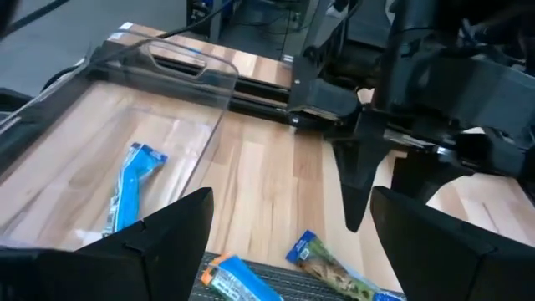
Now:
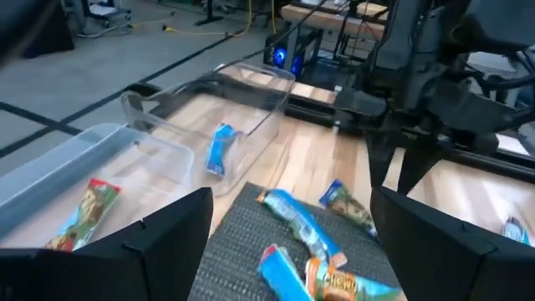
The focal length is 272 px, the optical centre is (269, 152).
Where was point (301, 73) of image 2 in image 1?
[232, 13]
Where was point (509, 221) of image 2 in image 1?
hidden
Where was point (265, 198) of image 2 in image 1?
[213, 280]
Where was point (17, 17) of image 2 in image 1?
out of view
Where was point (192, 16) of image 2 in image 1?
out of view
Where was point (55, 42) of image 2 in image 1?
out of view
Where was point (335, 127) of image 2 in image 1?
[292, 127]
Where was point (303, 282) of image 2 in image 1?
out of view
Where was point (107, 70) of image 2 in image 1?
out of view
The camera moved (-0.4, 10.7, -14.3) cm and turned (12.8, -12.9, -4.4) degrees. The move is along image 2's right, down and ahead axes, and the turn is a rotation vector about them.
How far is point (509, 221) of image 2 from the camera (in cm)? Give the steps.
Same point in image 1: hidden, so can't triangulate
Depth by eye ≈ 36.6 cm
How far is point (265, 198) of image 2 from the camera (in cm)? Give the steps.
Same point in image 1: (213, 280)
Lens distortion: small
Corrected for the turn = (213, 280) rotated by (-12.8, 12.9, 4.4) degrees = (259, 356)
Shift in y = 356 − 198 = 158 px
Pixels from centre = 356 − 152 = 204 px
Depth = (focal length × move down − pixels from centre × move ahead) / shift = (272 × 10.7 − 204 × (-14.3)) / 158 = (2910.4 − (-2917.2)) / 158 = 5827.6 / 158 = 36.9 cm
